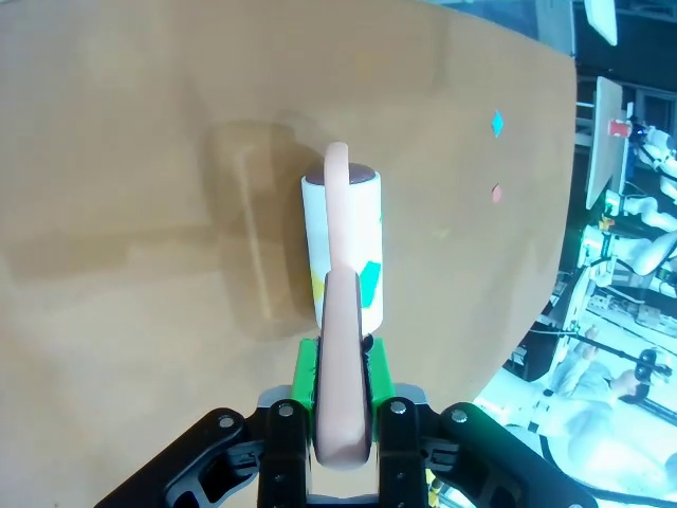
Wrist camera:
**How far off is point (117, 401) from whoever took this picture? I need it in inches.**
Point (117, 401) lies at roughly 7.0 in from the camera.

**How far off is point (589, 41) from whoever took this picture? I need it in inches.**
Point (589, 41) lies at roughly 124.8 in from the camera.

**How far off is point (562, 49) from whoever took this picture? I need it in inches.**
Point (562, 49) lies at roughly 119.4 in from the camera.

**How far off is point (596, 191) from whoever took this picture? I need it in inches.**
Point (596, 191) lies at roughly 59.3 in from the camera.

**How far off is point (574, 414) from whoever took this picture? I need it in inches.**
Point (574, 414) lies at roughly 29.7 in from the camera.

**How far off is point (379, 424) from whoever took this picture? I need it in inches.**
Point (379, 424) lies at roughly 4.1 in from the camera.

